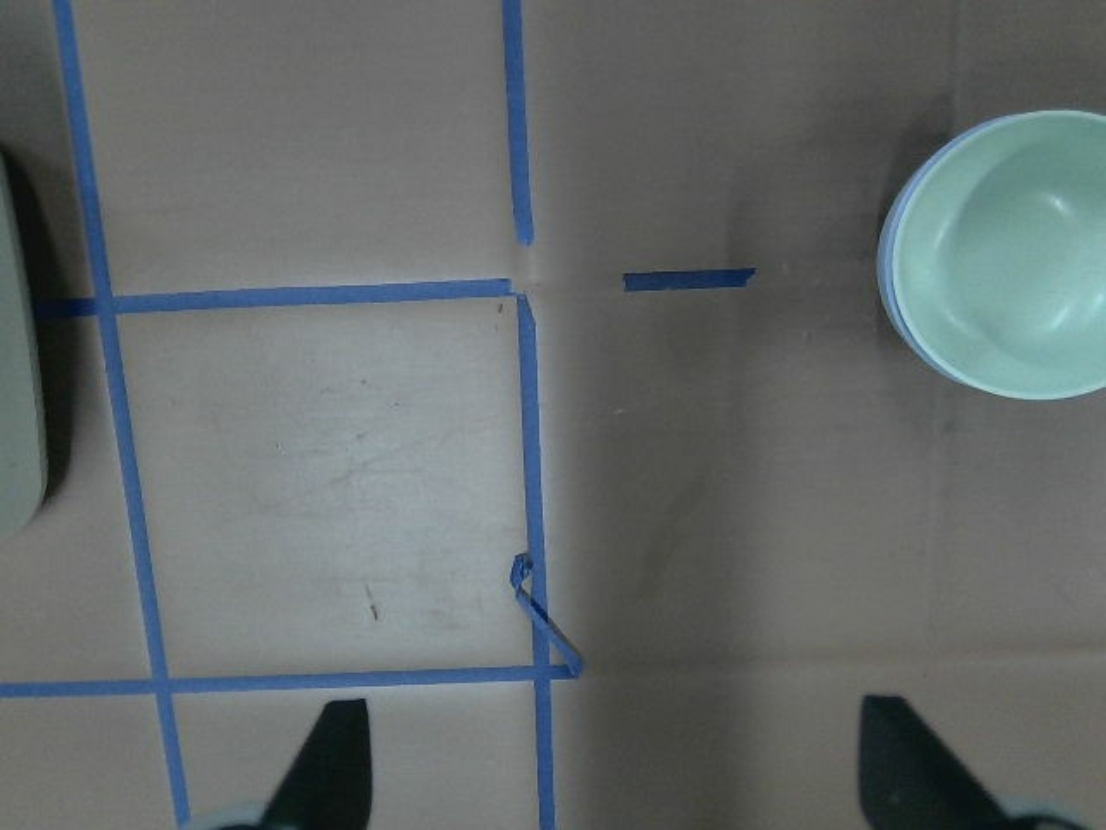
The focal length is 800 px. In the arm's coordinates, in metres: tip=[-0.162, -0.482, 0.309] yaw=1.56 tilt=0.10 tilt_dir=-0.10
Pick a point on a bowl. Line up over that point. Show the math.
Bowl: pixel (992, 241)
Going straight down, the gripper lands at: (583, 408)
Offset right in the image ≈ 0.225 m
Offset up in the image ≈ 0.093 m
Image right, in the arm's axes = (cos(yaw), sin(yaw)) = (cos(1.56), sin(1.56)) = (0.011, 1.000)
Image up, in the arm's axes = (-sin(yaw), cos(yaw)) = (-1.000, 0.011)
Move = offset right · image right + offset up · image up = 0.225 · (0.011, 1.000) + 0.093 · (-1.000, 0.011) = (-0.091, 0.226) m
Target = tip + move = (-0.162, -0.482) + (-0.091, 0.226) = (-0.253, -0.256) m
Length of the move = √((-0.091)² + 0.226²) = 0.244 m
Lined up before moving (within 0.02 m)? 0.244 ≥ 0.02, so no
